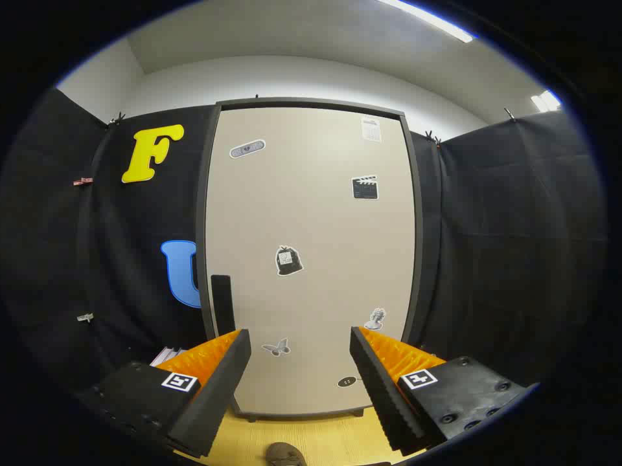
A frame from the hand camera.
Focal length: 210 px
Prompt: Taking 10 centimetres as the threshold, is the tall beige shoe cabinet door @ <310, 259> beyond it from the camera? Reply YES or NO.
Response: YES

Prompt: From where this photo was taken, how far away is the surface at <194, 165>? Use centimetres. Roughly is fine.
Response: It's roughly 71 centimetres from the lens.

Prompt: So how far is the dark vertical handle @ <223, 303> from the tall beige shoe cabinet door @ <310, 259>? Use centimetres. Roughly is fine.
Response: Roughly 15 centimetres.

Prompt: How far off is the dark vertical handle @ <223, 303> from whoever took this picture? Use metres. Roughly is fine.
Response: The camera is 0.28 metres from the dark vertical handle @ <223, 303>.

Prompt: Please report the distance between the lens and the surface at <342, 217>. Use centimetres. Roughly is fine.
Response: Roughly 30 centimetres from the viewpoint.

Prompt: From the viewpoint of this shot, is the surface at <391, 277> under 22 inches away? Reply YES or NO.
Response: YES

